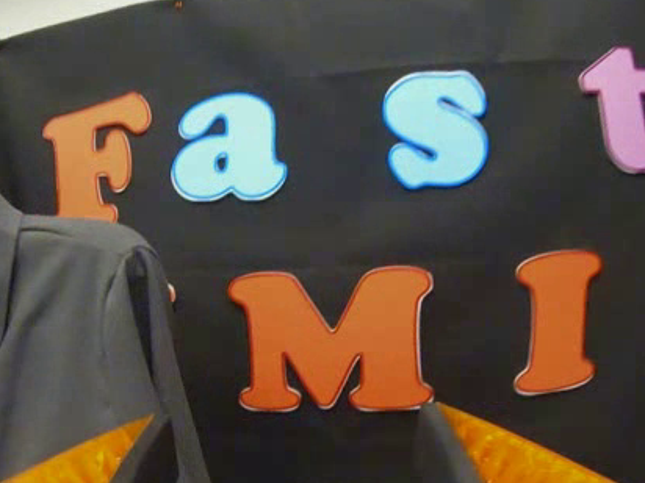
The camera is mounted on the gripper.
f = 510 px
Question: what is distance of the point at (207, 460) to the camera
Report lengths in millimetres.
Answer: About 1049 millimetres

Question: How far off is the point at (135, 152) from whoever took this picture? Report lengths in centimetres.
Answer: About 107.7 centimetres

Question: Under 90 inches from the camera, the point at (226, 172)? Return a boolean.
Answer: True

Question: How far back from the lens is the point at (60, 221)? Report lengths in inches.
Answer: About 14.5 inches

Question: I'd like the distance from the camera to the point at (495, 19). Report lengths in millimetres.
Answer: About 975 millimetres

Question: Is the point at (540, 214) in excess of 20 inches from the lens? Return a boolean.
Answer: True

